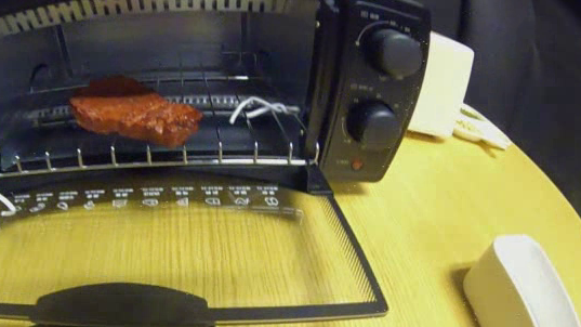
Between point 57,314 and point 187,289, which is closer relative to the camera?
point 57,314

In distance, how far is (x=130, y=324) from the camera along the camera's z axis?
0.123 meters

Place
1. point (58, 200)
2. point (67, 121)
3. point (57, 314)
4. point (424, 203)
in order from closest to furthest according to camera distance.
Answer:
point (57, 314), point (58, 200), point (67, 121), point (424, 203)

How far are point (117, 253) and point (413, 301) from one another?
0.203 meters

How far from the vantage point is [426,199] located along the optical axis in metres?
0.325

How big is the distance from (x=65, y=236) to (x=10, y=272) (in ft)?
0.164

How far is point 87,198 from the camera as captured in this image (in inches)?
8.97

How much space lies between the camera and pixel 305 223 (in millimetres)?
257

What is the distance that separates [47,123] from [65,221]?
0.377 ft

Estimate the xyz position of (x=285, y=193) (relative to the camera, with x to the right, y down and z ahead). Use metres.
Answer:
(-0.004, 0.025, 0.264)

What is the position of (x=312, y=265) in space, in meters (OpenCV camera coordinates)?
(0.016, 0.074, 0.224)

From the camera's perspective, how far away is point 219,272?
202 mm

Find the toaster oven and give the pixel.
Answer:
(174, 78)

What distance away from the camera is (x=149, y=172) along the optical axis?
0.770ft

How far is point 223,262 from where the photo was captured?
210 millimetres

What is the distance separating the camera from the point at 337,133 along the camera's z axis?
250 millimetres

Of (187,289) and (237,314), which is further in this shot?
(187,289)

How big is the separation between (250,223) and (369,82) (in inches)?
5.52
